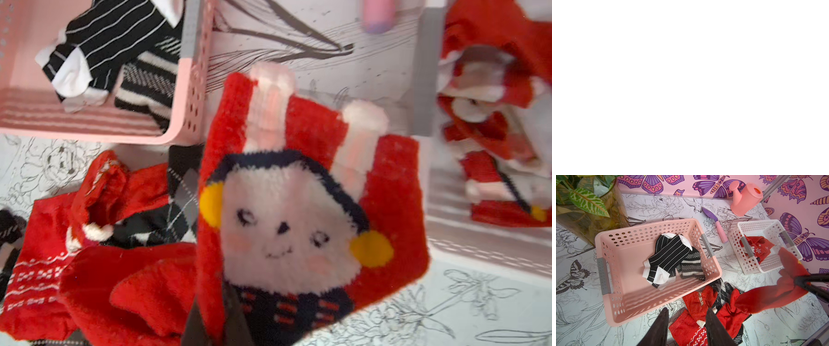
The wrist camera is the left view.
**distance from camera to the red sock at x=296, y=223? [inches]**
4 in

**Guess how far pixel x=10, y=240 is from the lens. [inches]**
12 in

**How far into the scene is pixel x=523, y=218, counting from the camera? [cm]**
26 cm

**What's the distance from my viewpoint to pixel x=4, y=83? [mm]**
322 mm

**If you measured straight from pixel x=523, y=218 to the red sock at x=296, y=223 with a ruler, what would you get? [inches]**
9 in

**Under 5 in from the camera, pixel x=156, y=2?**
no

